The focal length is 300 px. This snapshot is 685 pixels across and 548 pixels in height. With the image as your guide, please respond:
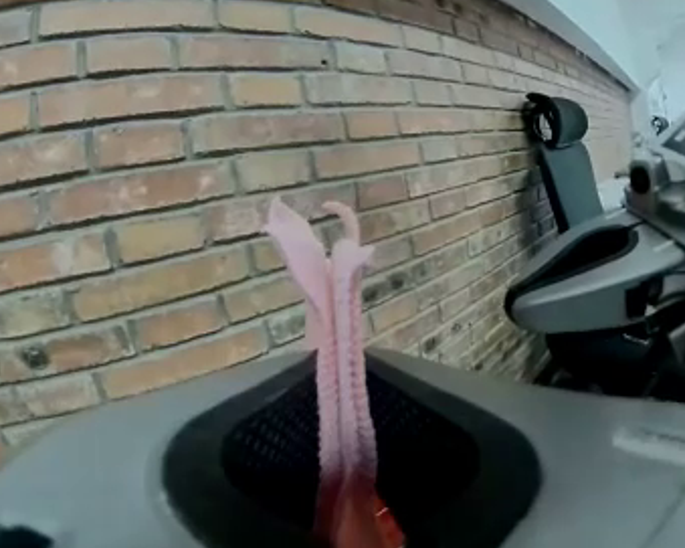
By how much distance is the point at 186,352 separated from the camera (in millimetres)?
400

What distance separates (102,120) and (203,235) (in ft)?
0.636

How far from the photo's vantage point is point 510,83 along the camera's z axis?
2.294 ft

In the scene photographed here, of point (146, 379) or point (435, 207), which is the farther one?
point (435, 207)

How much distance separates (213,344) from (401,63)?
582 millimetres

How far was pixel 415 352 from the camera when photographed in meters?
0.666

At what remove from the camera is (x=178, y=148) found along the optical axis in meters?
0.329

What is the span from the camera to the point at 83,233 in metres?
0.294

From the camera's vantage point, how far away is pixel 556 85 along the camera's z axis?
2.928 ft

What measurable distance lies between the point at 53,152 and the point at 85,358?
261 mm

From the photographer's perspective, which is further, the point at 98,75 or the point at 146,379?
the point at 146,379

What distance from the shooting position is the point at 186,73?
305mm

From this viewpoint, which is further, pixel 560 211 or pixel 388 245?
pixel 560 211

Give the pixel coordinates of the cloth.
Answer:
(340, 360)

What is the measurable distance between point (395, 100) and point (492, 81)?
1.241 feet

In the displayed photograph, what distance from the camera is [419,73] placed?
0.511m

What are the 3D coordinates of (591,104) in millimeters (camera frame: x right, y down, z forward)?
(1324, -807, 1180)

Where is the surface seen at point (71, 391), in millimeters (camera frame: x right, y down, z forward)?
(-350, 175, 323)
